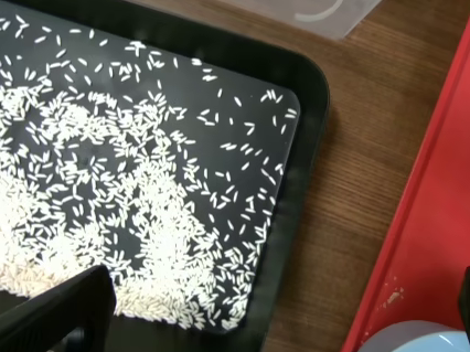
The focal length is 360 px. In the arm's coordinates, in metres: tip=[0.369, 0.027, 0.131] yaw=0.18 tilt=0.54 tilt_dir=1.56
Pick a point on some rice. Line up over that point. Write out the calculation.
Rice: at (67, 179)
Going straight down, the gripper lands at: (263, 226)
Offset right in the image ≈ -0.120 m
Offset up in the image ≈ 0.029 m
Image right, in the arm's axes = (cos(yaw), sin(yaw)) = (cos(0.18), sin(0.18)) = (0.984, 0.179)
Image up, in the arm's axes = (-sin(yaw), cos(yaw)) = (-0.179, 0.984)
Move = offset right · image right + offset up · image up = -0.120 · (0.984, 0.179) + 0.029 · (-0.179, 0.984) = (-0.123, 0.007) m
Target = tip + move = (0.369, 0.027) + (-0.123, 0.007) = (0.246, 0.034) m
Distance to move = √((-0.123)² + 0.007²) = 0.123 m
Lined up already (within 0.02 m)? 0.123 ≥ 0.02, so no
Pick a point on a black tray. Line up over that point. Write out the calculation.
Black tray: at (309, 147)
Going straight down, the gripper lands at: (263, 226)
Offset right in the image ≈ 0.025 m
Offset up in the image ≈ 0.049 m
Image right, in the arm's axes = (cos(yaw), sin(yaw)) = (cos(0.18), sin(0.18)) = (0.984, 0.179)
Image up, in the arm's axes = (-sin(yaw), cos(yaw)) = (-0.179, 0.984)
Move = offset right · image right + offset up · image up = 0.025 · (0.984, 0.179) + 0.049 · (-0.179, 0.984) = (0.016, 0.053) m
Target = tip + move = (0.369, 0.027) + (0.016, 0.053) = (0.385, 0.080) m
Distance to move = √(0.016² + 0.053²) = 0.055 m
Lined up already (within 0.02 m)? 0.055 ≥ 0.02, so no
